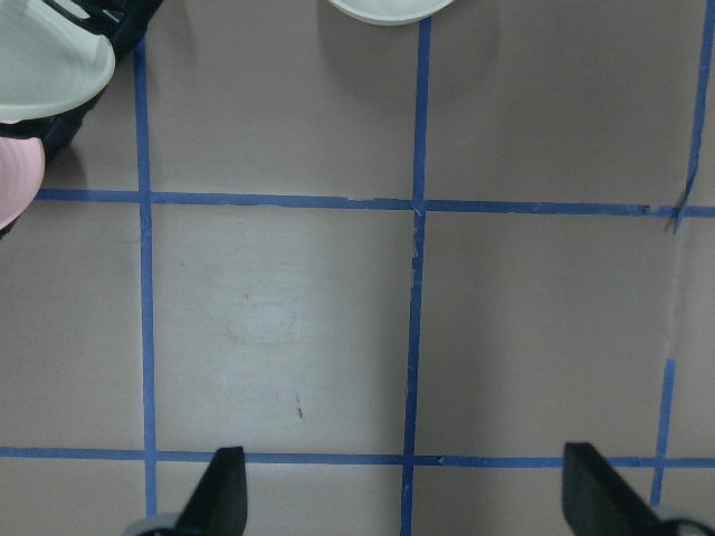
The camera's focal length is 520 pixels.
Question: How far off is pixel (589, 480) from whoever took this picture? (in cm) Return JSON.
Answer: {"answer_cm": 12.8}

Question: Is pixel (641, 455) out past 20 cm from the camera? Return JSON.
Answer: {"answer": true}

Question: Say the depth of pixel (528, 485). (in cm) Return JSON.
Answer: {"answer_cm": 49.6}

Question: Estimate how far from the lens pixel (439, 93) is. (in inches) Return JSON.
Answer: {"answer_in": 17.5}

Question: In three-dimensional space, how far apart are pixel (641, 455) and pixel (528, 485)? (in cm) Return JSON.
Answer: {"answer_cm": 11.2}

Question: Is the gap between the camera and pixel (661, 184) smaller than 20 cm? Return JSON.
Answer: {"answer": false}

